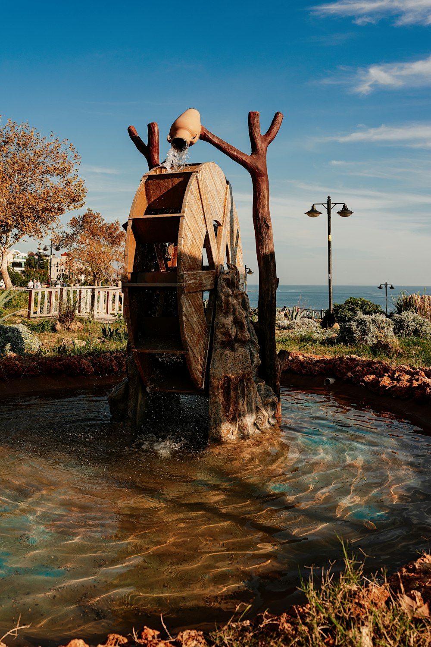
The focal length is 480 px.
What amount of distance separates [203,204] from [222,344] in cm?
168

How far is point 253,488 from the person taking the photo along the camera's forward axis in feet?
13.8

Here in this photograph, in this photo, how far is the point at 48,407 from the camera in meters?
6.94

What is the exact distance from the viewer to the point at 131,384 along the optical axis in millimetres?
5922

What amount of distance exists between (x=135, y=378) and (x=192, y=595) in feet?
11.5

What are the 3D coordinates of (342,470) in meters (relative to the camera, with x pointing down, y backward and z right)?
(1.41, -4.64, 1.22)

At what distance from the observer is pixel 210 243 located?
6184 millimetres

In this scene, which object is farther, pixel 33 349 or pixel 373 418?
pixel 33 349

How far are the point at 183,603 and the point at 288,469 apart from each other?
2.31 m

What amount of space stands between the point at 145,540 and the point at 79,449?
2199mm

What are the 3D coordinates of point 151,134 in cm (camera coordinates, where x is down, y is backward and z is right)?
(-275, -705, -93)

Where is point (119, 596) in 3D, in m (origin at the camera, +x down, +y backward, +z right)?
(1.46, -2.58, -0.51)

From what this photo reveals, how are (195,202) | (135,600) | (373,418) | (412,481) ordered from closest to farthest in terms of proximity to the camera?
1. (135,600)
2. (412,481)
3. (195,202)
4. (373,418)

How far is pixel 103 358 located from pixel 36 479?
200 inches

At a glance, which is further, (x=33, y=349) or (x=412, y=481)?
(x=33, y=349)

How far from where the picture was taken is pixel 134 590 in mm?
2643

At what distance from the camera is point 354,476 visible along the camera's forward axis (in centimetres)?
449

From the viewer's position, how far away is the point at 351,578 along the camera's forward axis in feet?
7.51

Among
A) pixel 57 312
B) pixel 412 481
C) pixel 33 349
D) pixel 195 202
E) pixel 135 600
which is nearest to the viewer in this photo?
pixel 135 600

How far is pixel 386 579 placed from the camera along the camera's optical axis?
2400 mm

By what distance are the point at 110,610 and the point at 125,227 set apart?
14.1 ft

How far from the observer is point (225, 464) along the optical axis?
483 cm

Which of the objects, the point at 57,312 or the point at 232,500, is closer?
the point at 232,500
